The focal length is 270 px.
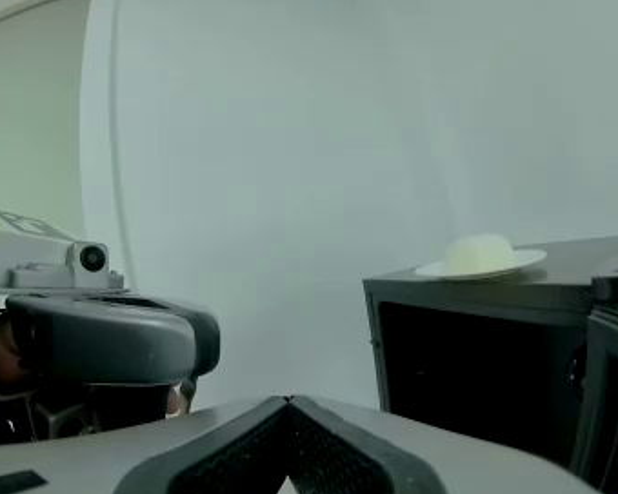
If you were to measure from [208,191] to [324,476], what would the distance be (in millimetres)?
730

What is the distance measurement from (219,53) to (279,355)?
3.077ft

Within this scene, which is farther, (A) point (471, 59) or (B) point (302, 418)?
(A) point (471, 59)

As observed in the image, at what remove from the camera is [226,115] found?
0.74 meters

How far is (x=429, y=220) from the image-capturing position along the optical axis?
84.4 centimetres

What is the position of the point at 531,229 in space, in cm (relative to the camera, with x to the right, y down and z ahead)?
(58.2, -5.2, 61.8)

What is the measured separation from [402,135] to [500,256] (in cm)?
71.3

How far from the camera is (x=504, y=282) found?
23.0cm

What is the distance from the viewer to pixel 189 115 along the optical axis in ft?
2.35

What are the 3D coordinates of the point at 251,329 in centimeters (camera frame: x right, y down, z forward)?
(-15.3, 22.2, 70.4)

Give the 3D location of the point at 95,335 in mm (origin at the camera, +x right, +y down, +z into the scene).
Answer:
(-69, 28, 71)

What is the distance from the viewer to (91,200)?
625 mm

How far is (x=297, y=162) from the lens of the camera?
2.541ft

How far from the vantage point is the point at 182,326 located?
0.254 feet

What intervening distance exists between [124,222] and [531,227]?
3.534 feet

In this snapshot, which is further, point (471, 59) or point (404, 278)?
point (471, 59)

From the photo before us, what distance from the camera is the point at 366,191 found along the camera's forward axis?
814 millimetres

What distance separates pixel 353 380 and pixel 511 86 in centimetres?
92.6

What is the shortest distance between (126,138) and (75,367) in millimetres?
823

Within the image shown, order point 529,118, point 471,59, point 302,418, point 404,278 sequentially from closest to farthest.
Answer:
point 302,418 < point 404,278 < point 529,118 < point 471,59

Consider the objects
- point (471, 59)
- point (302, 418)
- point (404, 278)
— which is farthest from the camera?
point (471, 59)

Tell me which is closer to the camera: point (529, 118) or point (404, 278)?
point (404, 278)

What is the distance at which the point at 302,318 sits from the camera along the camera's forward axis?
73.9 centimetres
